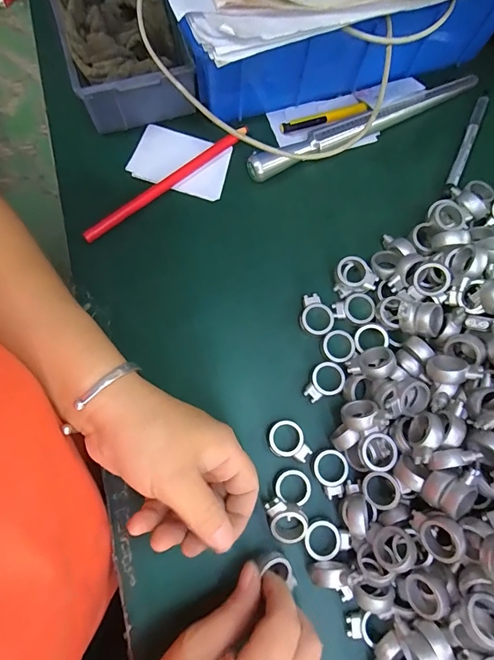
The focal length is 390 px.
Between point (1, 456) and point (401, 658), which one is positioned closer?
point (1, 456)

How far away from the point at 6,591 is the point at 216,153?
0.331m

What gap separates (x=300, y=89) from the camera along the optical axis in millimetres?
345

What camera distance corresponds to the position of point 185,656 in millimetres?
218

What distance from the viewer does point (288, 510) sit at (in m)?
0.271

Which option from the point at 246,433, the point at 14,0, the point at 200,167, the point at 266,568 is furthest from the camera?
the point at 14,0

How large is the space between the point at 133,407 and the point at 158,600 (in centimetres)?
15.5

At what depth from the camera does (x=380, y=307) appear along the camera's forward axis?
31.0 cm

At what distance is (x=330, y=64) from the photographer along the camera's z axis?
1.078ft

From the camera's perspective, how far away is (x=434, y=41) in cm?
33.2

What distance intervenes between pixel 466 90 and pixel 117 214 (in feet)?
1.114

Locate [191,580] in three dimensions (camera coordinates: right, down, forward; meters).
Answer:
(-0.039, 0.175, 0.276)

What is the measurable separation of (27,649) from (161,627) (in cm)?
10.7

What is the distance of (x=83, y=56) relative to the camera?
0.292 m

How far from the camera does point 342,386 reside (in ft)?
0.988

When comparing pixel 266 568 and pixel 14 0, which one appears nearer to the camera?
pixel 266 568

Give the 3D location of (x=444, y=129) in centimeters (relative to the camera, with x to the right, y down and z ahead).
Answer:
(18.4, -18.7, 36.7)

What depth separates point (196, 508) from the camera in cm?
21.2

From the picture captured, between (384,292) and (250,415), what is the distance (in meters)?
0.147

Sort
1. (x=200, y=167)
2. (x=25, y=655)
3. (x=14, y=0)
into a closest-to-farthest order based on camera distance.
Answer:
(x=25, y=655), (x=200, y=167), (x=14, y=0)

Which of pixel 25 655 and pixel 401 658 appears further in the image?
pixel 401 658

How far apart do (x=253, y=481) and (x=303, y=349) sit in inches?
4.38

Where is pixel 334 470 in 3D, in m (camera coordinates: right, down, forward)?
(0.064, 0.103, 0.289)
